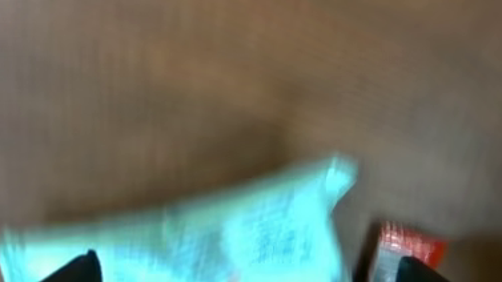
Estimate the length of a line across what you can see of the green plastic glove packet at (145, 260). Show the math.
Physical size ≈ 13.5 cm
Edges: (0, 264), (340, 256)
Size in the image = √((340 − 0)² + (264 − 256)²) = 340 px
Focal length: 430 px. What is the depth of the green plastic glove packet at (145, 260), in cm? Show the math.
Distance from the camera = focal length × physical size / size in the image = 430 × 13.5 / 340 = 17.1 cm
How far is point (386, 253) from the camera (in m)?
0.184
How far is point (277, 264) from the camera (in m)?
0.175
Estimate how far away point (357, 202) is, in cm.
17.7
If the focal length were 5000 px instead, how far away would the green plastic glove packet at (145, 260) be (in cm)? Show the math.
Distance from the camera = focal length × physical size / size in the image = 5000 × 13.5 / 340 = 198.5 cm
